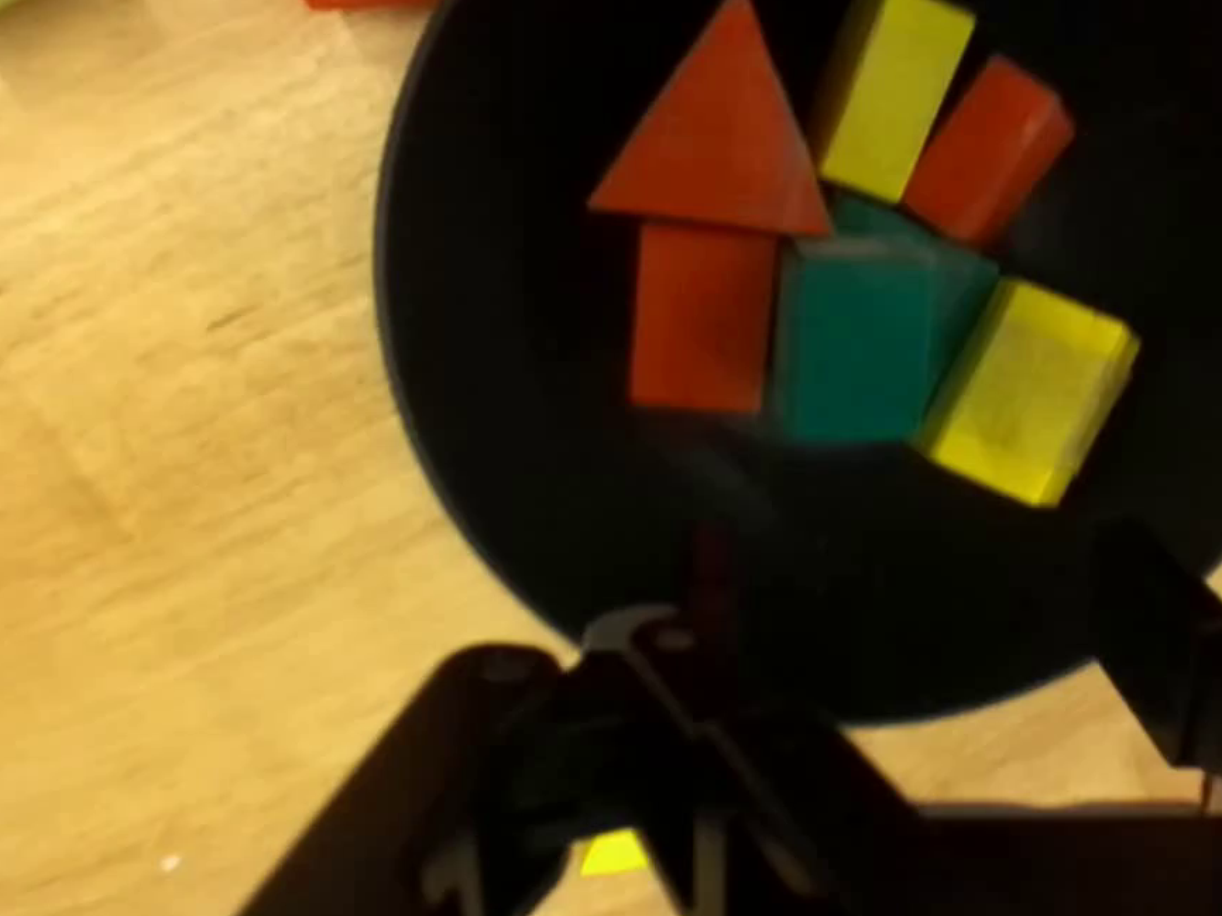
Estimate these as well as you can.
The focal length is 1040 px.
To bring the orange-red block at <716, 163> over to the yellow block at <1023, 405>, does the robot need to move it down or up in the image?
down
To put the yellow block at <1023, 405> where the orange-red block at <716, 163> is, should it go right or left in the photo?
left
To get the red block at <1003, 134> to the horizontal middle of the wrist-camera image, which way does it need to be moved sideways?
left
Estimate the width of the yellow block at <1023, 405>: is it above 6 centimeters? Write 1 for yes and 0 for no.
0
